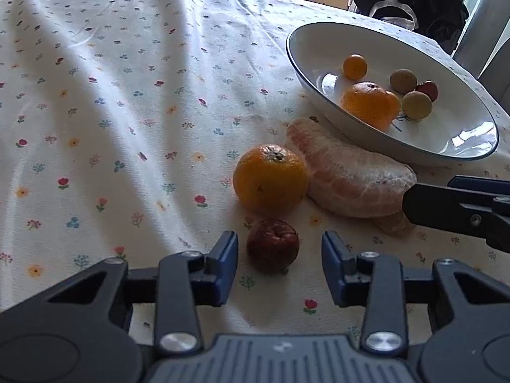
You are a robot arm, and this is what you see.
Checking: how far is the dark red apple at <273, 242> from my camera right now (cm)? 16.1 cm
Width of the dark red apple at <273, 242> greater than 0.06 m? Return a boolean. false
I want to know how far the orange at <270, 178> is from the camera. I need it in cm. 17.6 cm
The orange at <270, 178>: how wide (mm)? 39 mm
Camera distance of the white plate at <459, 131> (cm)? 30.3 cm
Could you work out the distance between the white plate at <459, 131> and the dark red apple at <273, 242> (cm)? 23.3 cm
